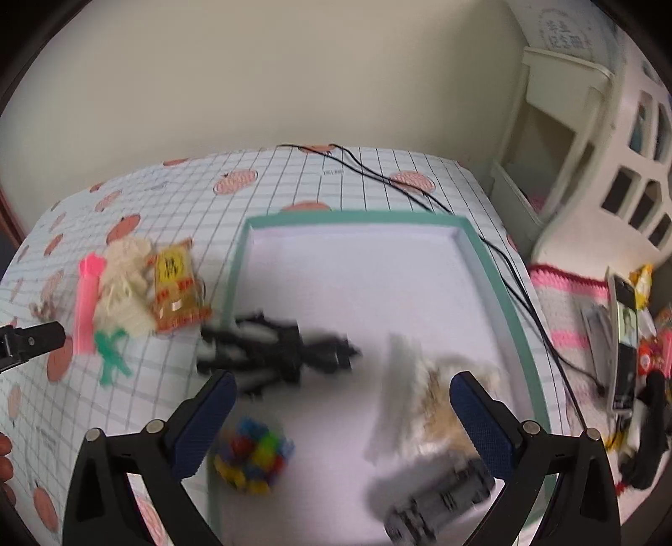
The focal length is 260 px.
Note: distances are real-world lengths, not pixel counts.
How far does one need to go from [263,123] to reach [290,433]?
0.50 metres

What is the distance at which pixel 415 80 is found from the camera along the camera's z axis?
1.047 ft

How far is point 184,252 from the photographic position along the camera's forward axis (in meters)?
0.22

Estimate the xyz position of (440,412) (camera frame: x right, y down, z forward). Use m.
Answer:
(0.061, 0.071, 0.138)

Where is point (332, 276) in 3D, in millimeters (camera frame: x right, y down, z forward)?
(-7, -17, 230)

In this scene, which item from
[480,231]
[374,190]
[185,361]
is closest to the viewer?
[185,361]

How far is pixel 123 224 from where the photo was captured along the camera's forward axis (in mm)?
287

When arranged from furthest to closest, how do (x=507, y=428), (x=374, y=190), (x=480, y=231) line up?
(x=374, y=190), (x=480, y=231), (x=507, y=428)

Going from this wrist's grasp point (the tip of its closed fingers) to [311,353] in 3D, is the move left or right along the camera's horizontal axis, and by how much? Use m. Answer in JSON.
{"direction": "left", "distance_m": 0.019}

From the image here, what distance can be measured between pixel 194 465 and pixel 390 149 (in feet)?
1.58

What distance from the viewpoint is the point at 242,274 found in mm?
217

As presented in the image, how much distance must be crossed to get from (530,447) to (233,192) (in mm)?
382

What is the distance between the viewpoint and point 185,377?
0.17 metres

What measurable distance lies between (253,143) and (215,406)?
51.1 cm

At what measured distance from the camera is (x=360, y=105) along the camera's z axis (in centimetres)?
37.1

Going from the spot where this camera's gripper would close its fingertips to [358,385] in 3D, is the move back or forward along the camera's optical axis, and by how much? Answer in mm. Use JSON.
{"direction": "forward", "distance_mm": 47}

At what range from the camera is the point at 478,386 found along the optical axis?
0.285ft

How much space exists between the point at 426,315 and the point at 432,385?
75 millimetres

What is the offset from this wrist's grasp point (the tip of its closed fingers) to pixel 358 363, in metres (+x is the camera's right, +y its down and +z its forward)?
(0.012, 0.013, 0.056)

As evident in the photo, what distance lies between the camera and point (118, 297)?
16.0 centimetres

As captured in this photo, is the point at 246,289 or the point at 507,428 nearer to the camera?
the point at 507,428

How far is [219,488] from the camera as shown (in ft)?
0.41

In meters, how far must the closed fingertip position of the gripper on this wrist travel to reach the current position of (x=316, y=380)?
0.06

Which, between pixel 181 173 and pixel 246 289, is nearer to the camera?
pixel 246 289

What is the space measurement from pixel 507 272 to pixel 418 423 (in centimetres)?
20.5

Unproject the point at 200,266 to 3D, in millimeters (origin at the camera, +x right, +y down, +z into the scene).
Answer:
(-145, -31, 239)

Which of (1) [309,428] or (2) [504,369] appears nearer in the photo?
(1) [309,428]
